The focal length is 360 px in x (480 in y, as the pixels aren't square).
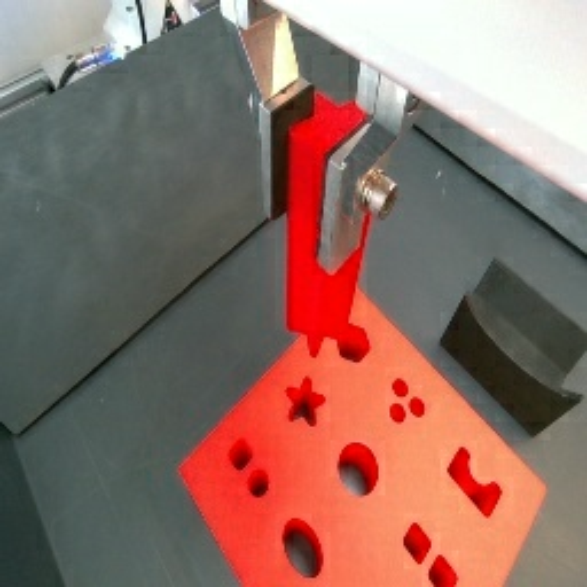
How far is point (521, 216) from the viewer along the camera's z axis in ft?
1.699

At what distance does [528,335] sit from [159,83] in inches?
19.21

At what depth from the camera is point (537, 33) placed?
62mm

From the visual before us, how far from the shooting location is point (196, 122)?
442 mm

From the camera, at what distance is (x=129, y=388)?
401 millimetres

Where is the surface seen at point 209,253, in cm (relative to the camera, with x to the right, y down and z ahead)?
(-10.0, -4.2, 46.7)

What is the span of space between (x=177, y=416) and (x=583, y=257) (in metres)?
0.548

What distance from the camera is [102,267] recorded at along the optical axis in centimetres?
39.9

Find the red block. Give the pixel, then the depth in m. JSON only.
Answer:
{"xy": [354, 528], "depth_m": 0.295}

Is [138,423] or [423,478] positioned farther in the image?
[138,423]

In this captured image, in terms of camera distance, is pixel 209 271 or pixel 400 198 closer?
pixel 209 271

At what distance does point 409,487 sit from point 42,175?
1.372 ft

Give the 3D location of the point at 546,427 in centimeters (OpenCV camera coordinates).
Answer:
(26.3, 10.0, 35.9)

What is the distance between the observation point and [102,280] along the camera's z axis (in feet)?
1.314

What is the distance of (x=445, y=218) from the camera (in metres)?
0.515

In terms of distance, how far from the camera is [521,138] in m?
0.065

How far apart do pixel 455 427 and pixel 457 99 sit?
31.4 cm

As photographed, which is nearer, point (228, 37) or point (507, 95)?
point (507, 95)
